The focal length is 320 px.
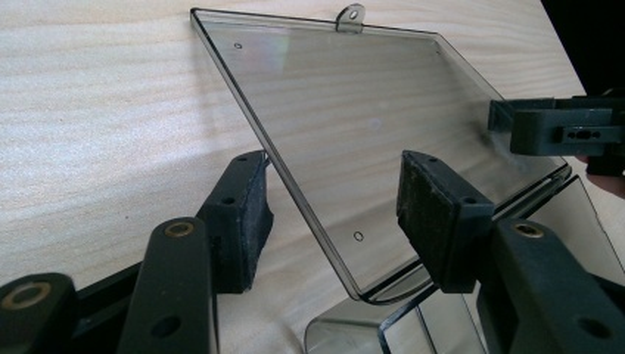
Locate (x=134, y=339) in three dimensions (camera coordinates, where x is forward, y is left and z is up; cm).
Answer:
(4.4, 2.4, -2.2)

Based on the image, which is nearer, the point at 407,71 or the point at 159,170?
the point at 159,170

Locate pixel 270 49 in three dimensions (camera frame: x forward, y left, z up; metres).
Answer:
(0.147, 0.020, 0.059)

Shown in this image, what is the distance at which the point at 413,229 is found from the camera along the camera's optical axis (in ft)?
0.312

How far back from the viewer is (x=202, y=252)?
0.201 ft

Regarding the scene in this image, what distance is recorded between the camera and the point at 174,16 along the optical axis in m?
0.125

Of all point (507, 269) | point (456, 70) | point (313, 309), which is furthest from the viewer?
point (456, 70)

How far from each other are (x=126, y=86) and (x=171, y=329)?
91mm

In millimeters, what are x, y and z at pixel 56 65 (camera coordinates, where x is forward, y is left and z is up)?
(98, 79, 35)

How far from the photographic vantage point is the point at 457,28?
26.6cm

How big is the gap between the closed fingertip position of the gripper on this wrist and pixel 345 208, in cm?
3.5

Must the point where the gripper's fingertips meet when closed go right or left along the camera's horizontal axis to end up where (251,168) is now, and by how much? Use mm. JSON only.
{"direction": "left", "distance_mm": 27}

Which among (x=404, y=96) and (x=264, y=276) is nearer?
(x=264, y=276)

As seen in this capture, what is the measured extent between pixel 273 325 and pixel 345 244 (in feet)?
0.146

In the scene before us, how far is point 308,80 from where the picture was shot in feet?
0.508

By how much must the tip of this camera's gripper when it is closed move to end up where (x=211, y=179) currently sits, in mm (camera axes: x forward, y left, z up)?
(3, 46, 1)

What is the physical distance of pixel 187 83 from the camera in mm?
120

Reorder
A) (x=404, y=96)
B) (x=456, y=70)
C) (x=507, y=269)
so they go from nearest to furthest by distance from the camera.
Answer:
(x=507, y=269) < (x=404, y=96) < (x=456, y=70)

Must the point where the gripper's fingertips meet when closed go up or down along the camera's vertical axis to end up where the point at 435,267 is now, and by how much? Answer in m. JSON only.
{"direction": "down", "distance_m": 0.021}

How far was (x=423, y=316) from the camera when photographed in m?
0.148

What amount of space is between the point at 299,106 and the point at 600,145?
151 mm

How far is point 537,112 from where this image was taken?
16.0 cm

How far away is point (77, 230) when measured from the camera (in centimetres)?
8.9

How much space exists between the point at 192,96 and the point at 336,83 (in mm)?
75

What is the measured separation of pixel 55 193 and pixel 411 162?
10.2 centimetres

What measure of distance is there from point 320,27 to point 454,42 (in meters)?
0.142
